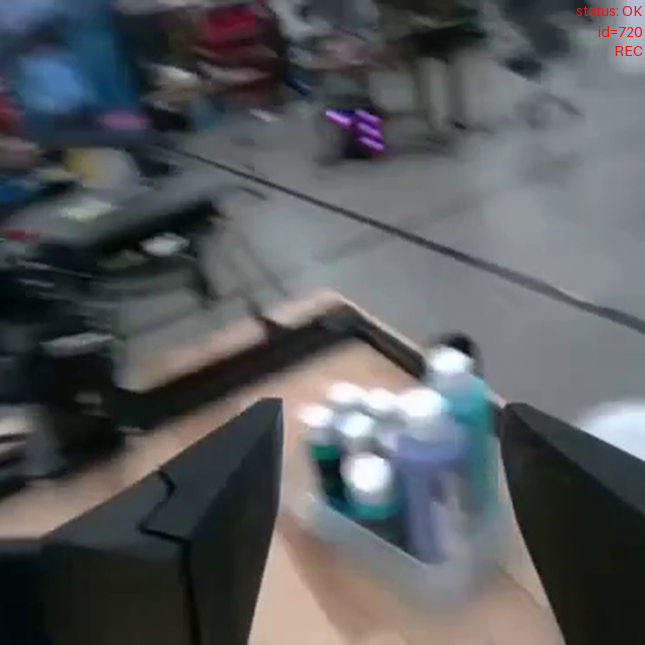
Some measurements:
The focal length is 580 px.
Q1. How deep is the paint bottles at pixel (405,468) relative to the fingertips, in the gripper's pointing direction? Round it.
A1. 9 in

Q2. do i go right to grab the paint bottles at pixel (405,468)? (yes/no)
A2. Yes

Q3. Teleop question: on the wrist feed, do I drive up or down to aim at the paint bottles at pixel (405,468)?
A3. Down

